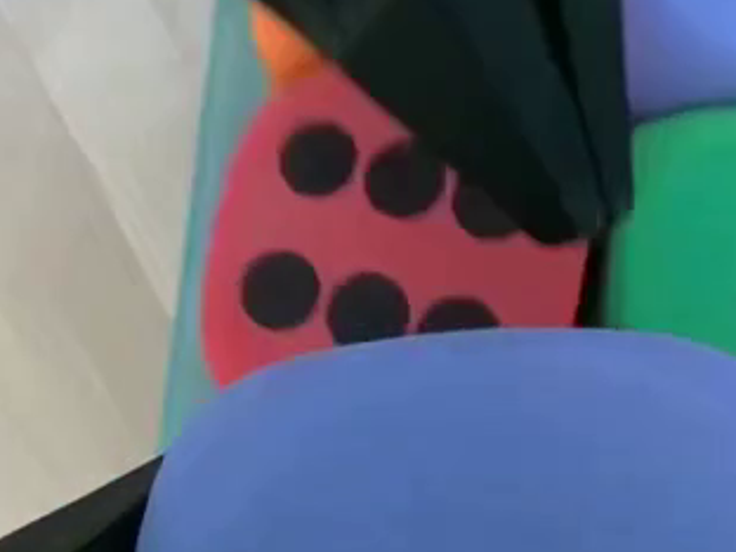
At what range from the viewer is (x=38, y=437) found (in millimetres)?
243

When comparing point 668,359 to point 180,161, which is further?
point 180,161

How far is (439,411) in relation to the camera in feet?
0.226

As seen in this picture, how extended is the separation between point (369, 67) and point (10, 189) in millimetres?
203

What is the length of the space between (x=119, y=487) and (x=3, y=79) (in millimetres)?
216

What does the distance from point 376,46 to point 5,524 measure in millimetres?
214

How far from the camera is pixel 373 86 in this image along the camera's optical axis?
0.314 ft

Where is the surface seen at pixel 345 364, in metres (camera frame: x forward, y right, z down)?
(0.075, -0.002, 0.009)

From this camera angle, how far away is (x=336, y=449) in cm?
6.8

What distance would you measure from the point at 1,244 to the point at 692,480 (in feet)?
0.797

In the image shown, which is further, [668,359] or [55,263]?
[55,263]

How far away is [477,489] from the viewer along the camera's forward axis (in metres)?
0.065

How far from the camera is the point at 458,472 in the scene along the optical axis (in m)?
0.066

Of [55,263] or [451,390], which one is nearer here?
[451,390]

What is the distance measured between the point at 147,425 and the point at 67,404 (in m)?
0.027

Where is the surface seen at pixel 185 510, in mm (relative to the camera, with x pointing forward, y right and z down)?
(70, -17, 22)

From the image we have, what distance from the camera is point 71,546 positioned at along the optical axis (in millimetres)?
75

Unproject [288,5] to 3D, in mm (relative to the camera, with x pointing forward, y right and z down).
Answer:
(97, -9, -33)

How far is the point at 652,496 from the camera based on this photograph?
6.4cm

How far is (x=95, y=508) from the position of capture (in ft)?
0.281
